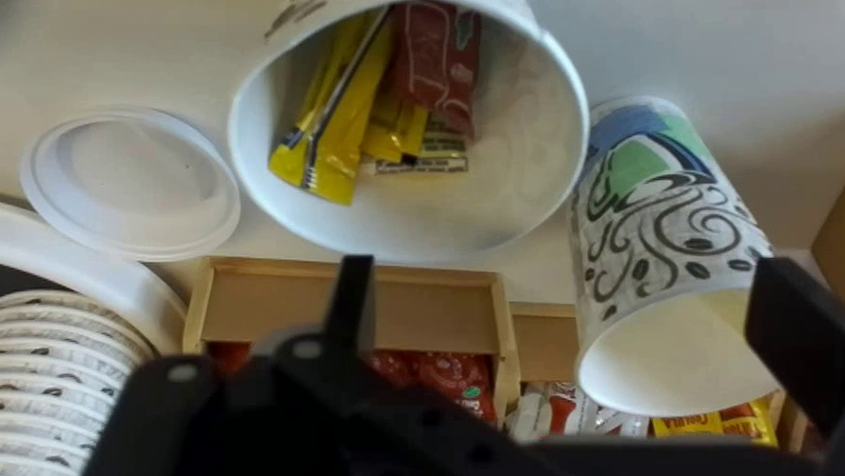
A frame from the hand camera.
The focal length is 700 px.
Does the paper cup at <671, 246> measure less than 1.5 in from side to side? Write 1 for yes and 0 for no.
0
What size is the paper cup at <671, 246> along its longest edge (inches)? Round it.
approx. 5 in
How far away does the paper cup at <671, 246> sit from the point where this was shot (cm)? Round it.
approx. 23 cm
